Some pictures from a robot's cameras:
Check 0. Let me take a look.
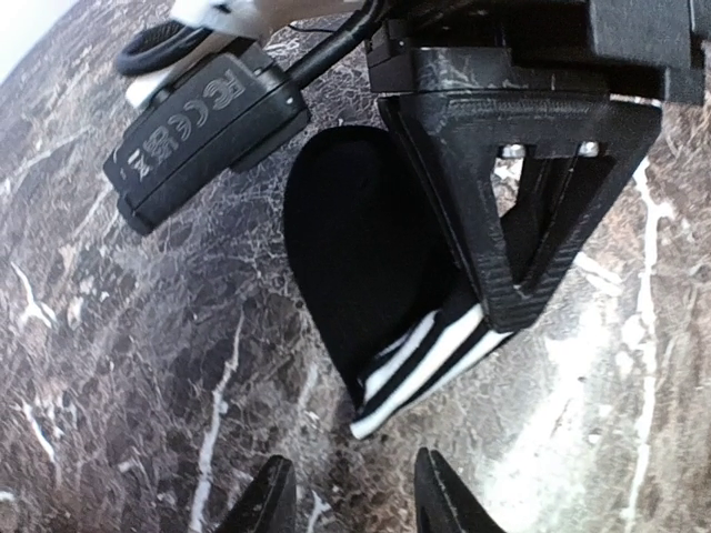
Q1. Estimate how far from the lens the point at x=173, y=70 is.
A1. 65 millimeters

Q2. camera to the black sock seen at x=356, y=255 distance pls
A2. 144 millimeters

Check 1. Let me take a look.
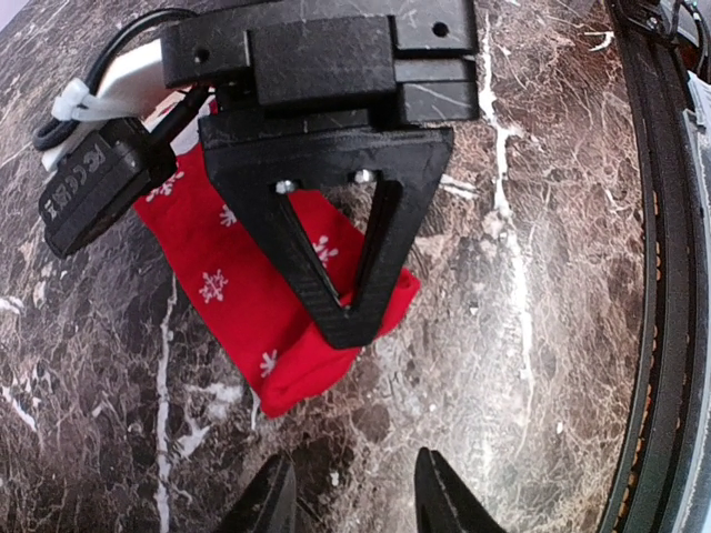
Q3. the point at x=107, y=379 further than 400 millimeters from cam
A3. nope

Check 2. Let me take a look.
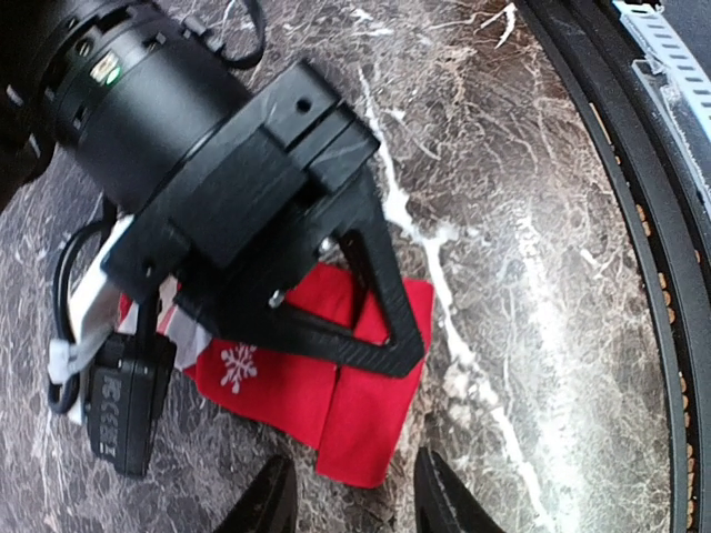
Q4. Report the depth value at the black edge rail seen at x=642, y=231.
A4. 147 millimeters

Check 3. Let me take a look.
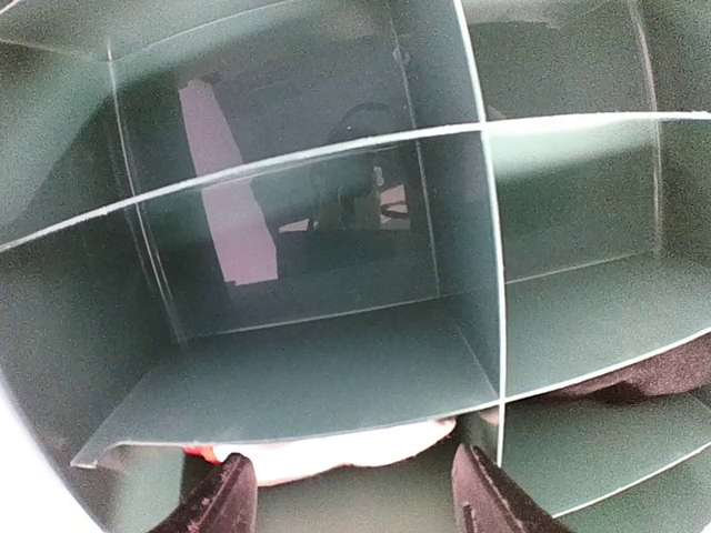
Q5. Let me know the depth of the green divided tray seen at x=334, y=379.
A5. 108 millimeters

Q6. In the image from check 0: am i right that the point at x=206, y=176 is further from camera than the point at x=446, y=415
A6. nope

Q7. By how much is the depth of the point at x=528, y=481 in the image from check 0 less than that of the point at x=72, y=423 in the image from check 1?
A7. 42 millimeters

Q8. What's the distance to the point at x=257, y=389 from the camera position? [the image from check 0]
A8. 138 millimeters

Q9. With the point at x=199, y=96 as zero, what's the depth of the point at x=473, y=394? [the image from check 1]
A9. 53 millimeters

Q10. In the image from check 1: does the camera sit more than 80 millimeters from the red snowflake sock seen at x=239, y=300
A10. yep

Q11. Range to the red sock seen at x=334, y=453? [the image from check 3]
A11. 117 millimeters

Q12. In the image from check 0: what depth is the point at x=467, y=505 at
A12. 65 millimeters

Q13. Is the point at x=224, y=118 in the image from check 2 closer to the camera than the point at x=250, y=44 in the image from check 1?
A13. nope

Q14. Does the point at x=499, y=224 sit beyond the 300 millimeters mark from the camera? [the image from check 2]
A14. nope

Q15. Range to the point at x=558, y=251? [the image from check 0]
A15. 97 millimeters

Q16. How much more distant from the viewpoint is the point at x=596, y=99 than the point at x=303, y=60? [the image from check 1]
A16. 145 millimeters

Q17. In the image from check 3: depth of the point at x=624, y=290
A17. 116 millimeters

